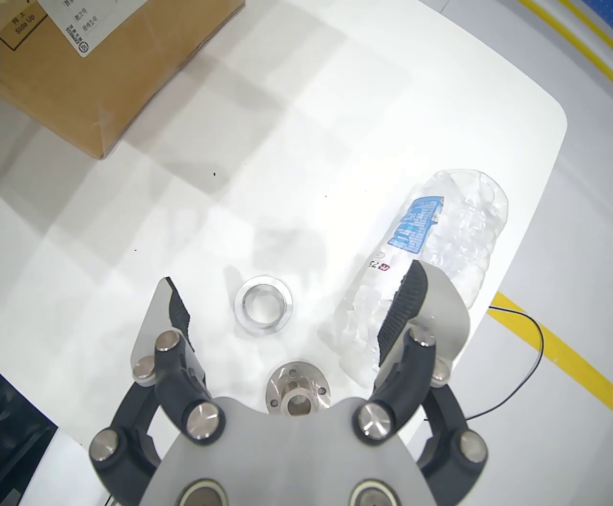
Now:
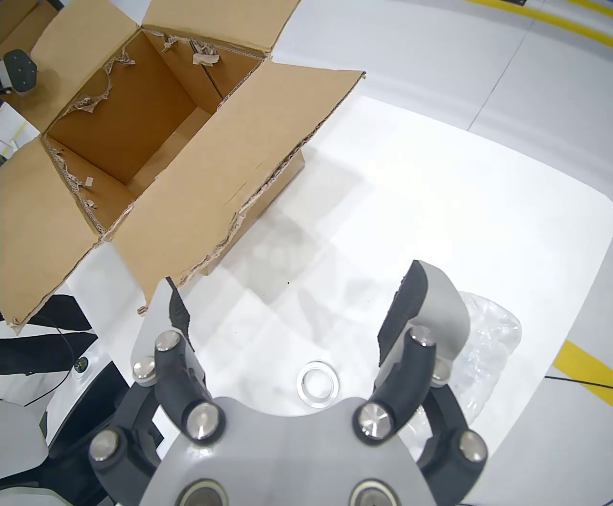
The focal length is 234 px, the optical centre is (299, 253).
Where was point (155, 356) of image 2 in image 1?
on the gripper
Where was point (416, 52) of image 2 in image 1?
out of view
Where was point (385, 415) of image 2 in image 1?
on the gripper
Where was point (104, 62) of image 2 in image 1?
out of view
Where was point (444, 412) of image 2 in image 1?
on the gripper
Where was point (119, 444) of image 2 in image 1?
on the gripper
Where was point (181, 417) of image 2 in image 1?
on the gripper
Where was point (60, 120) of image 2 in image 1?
out of view
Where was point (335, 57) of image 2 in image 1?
out of view
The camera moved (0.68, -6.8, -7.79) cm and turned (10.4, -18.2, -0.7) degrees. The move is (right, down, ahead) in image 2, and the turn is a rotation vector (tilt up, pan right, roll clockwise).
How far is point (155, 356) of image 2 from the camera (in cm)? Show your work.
In image 1: it moves with the camera, so can't triangulate
Estimated depth ≈ 7.8 cm
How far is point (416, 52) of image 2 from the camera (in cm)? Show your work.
In image 1: out of view, so can't triangulate
Estimated depth ≈ 118.8 cm
